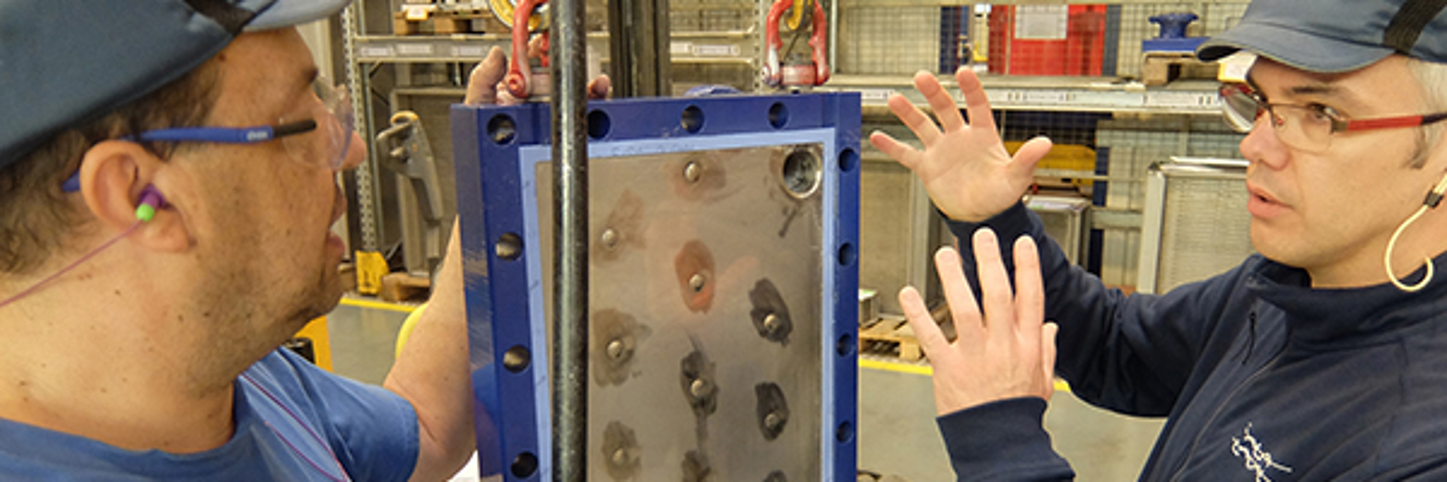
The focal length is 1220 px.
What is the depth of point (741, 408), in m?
0.735
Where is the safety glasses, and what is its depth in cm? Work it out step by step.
Pixel: (290, 131)
Endpoints: (66, 179), (355, 124)
Span in pixels = sqrt((355 - 66)**2 + (179 - 124)**2) = 294 px
Physical span ~ 15.5 cm
Depth = focal length * physical span / span in pixels = 1220 * 15.5 / 294 = 64.3 cm
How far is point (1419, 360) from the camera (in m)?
0.731
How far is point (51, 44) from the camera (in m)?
0.527
